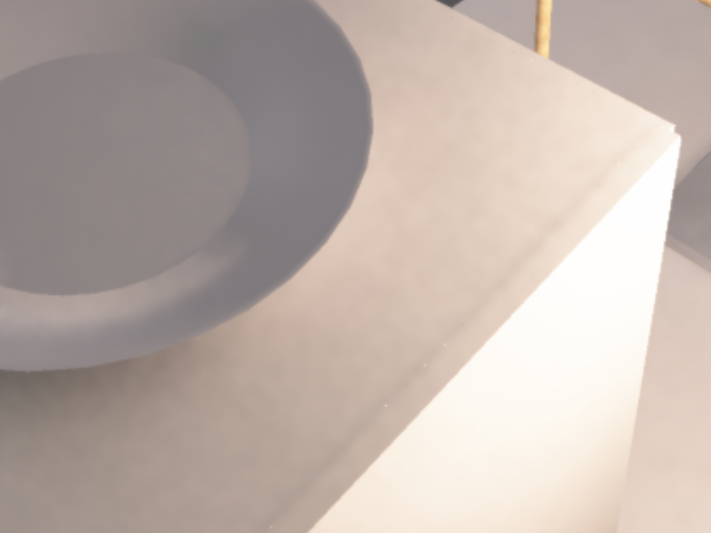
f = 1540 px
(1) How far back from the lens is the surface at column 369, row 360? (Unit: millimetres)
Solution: 481 mm
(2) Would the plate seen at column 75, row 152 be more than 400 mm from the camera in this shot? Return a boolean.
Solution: True
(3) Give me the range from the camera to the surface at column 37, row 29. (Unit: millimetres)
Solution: 571 mm
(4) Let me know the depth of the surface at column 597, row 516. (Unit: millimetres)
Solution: 704 mm
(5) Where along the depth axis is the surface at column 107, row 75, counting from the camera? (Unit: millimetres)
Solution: 562 mm
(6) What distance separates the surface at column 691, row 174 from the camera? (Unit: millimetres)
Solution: 1115 mm
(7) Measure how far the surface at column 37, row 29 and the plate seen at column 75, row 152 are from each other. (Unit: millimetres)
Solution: 60 mm
